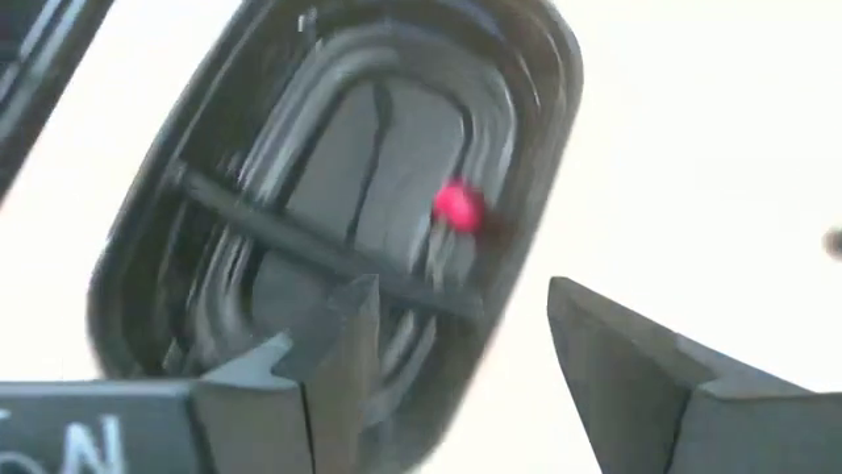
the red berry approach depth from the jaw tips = 9.9 cm
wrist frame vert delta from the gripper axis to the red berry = 0.1 cm up
